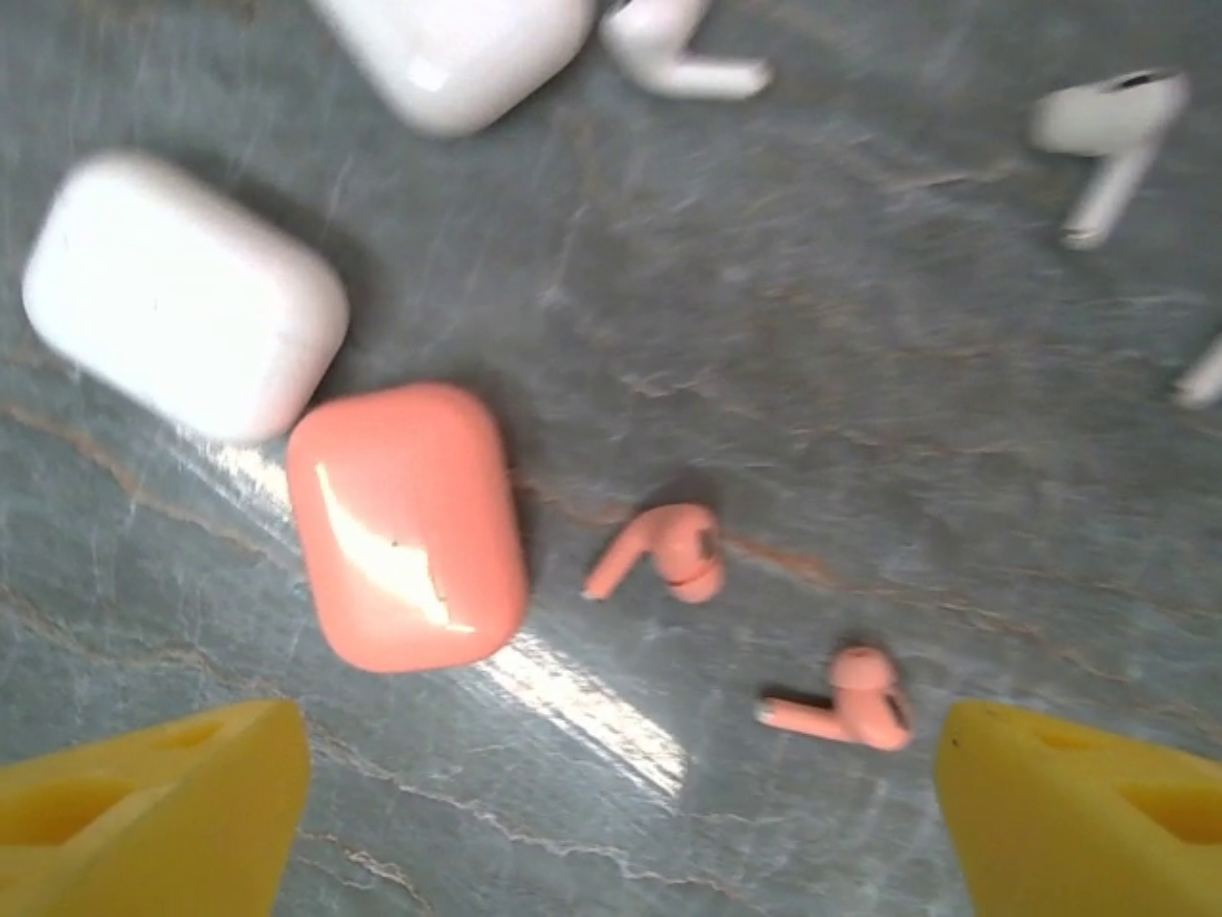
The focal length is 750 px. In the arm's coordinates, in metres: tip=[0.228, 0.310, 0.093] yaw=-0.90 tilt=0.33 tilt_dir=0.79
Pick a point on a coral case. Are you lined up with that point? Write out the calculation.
Coral case: at (405, 526)
Spot straight below the gripper: (633, 572)
Offset right in the picture ≈ -0.045 m
Offset up in the picture ≈ 0.014 m
Picture right, in the arm's axes = (cos(yaw), sin(yaw)) = (cos(-0.90), sin(-0.90)) = (0.622, -0.783)
Picture up, in the arm's axes = (-sin(yaw), cos(yaw)) = (0.783, 0.622)
Move = offset right × picture right + offset up × picture up = -0.045 × (0.622, -0.783) + 0.014 × (0.783, 0.622) = (-0.017, 0.044) m
Goal = tip + move = (0.228, 0.310) + (-0.017, 0.044) = (0.211, 0.354) m
Length of the move = √((-0.017)² + 0.044²) = 0.047 m
Lined up (within 0.02 m)? 0.047 ≥ 0.02, so no
